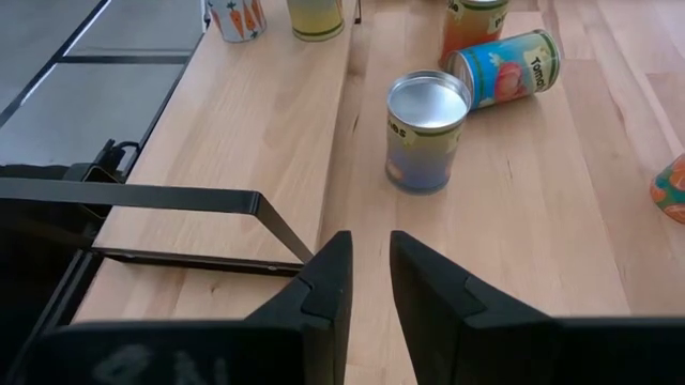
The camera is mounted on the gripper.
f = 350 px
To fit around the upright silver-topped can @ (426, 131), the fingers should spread 60 mm.
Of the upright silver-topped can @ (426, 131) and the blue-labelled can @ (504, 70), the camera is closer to the upright silver-topped can.
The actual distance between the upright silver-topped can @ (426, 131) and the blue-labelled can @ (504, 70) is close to 149 mm.
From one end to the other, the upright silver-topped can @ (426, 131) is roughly 113 mm.
